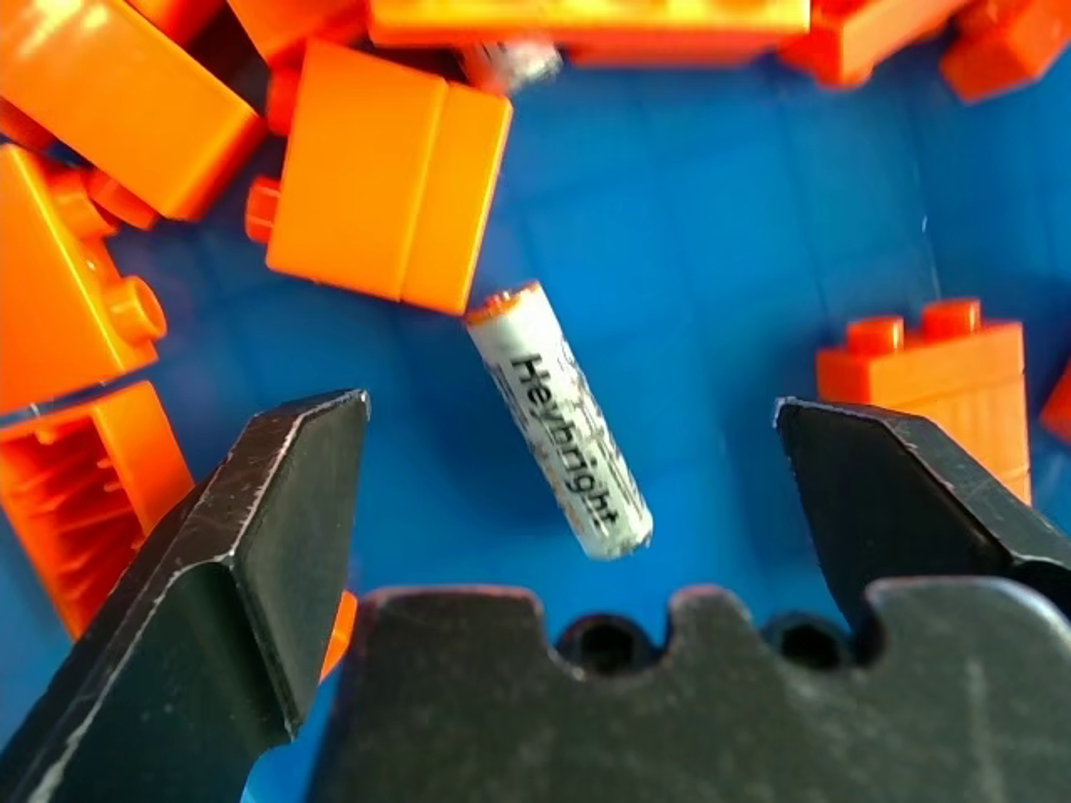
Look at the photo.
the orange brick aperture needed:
3 cm.
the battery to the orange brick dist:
5 cm.
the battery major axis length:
5 cm.
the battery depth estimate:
11 cm.
